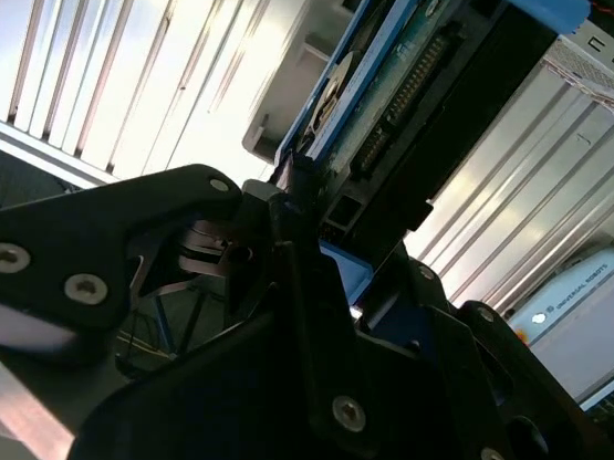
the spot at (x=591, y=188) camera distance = 524mm
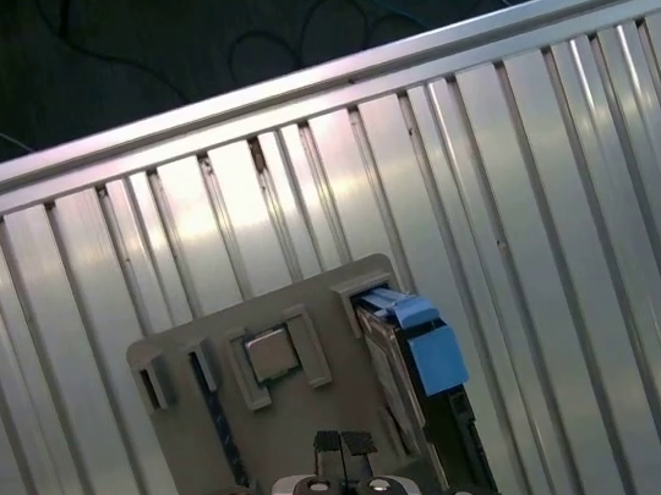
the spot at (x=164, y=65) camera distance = 1189mm
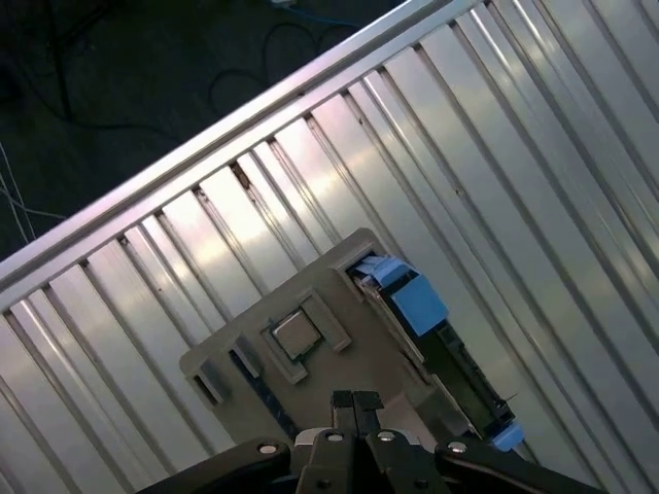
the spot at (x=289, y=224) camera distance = 368mm
